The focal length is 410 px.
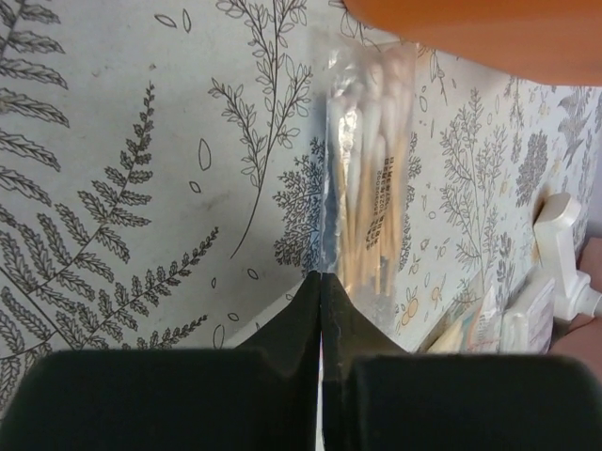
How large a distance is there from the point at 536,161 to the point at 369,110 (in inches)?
8.78

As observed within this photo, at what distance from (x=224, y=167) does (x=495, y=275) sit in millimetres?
255

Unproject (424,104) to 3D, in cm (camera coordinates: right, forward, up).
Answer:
(5.7, 18.3, 5.5)

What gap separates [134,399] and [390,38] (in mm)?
158

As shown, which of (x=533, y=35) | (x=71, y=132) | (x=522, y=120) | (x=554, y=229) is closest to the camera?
(x=71, y=132)

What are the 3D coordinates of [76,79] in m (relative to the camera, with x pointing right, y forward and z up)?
(-0.049, 0.091, 0.032)

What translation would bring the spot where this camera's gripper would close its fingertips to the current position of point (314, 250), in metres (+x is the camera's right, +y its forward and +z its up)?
(-0.002, 0.007, 0.010)

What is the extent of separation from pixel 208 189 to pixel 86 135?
0.112 ft

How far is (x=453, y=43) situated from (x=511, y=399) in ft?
0.479

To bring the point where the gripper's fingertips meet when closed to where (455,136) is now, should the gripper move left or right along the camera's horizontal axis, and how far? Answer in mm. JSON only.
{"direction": "right", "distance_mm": 74}

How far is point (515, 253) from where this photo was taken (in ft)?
1.055

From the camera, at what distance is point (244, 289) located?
5.39 inches

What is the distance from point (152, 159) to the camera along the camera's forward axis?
0.106m

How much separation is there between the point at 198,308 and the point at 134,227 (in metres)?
0.034

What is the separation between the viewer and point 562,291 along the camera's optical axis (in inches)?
16.12

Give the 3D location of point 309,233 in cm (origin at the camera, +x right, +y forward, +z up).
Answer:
(0.4, 15.2, -0.3)

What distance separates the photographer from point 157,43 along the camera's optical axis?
0.100 m

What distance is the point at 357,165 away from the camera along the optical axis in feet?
0.500

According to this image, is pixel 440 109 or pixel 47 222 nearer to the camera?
pixel 47 222

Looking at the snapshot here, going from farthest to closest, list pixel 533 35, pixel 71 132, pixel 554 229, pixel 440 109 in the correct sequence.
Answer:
pixel 554 229 > pixel 440 109 > pixel 533 35 > pixel 71 132

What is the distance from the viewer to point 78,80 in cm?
9.1

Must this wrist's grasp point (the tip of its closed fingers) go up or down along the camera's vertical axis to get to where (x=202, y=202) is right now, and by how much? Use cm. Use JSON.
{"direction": "up", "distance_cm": 2.7}

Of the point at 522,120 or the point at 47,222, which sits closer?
the point at 47,222

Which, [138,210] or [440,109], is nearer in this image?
[138,210]

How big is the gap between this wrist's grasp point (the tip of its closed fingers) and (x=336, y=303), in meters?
0.042

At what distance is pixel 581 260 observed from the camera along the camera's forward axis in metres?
0.495

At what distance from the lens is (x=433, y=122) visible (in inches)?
7.53
